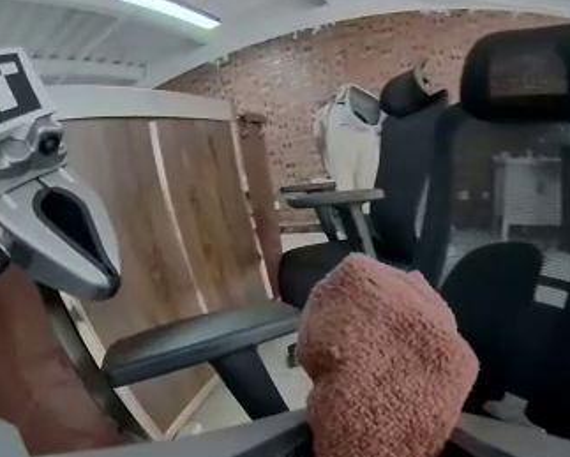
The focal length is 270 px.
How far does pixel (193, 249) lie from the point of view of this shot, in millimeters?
891 millimetres
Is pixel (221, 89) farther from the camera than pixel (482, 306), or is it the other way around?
pixel (221, 89)
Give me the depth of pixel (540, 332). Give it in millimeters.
203 millimetres
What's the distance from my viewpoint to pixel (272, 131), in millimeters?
3304 millimetres
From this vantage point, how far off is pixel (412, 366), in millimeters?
54 millimetres
